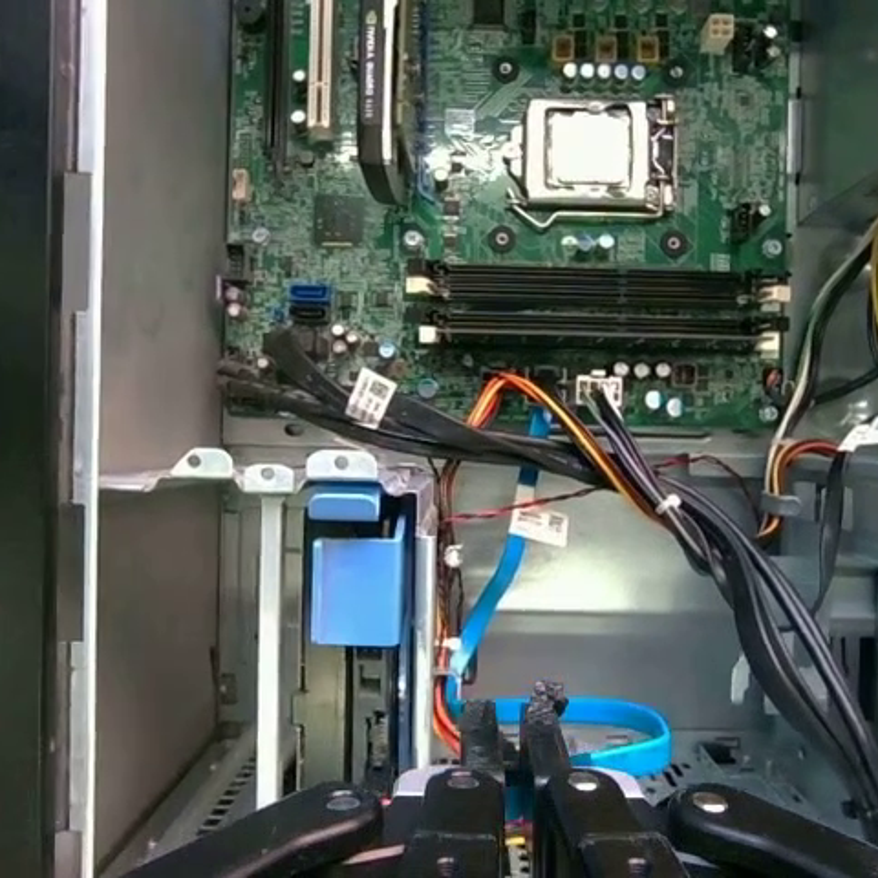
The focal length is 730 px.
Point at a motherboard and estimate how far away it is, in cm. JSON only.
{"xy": [485, 187], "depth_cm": 31.4}
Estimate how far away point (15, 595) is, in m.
0.160
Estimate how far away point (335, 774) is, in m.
0.182
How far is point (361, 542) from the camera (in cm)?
17.8
